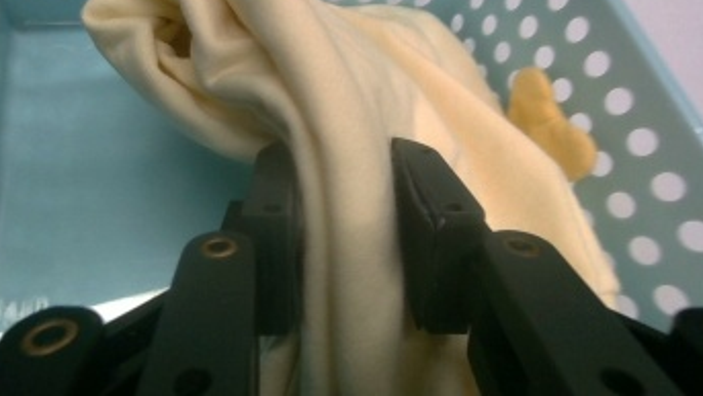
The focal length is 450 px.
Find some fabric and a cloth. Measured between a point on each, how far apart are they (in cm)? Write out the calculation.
Fabric: pixel (535, 113), depth ≈ 16.7 cm
Cloth: pixel (267, 64), depth ≈ 9.4 cm
Difference in the image plane ≈ 9.6 cm
Depth difference = 16.7 - 9.4 = 7.3 cm
Straight-line distance = sqrt(difference in the image plane^2 + depth difference^2) = sqrt(9.6^2 + 7.3^2) = 12.1 cm
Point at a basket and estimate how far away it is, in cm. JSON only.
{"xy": [39, 204], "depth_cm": 14.6}
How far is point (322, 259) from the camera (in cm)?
8.6
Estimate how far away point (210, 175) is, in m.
0.17
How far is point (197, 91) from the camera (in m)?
0.11
